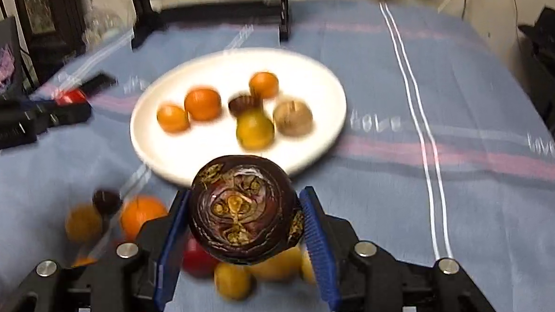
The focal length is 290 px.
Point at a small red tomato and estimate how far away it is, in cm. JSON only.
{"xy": [75, 95], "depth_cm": 20.2}
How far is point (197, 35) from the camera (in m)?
0.60
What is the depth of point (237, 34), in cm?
59.4
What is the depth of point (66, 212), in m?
0.27
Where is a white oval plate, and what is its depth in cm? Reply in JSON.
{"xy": [174, 156], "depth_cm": 31.3}
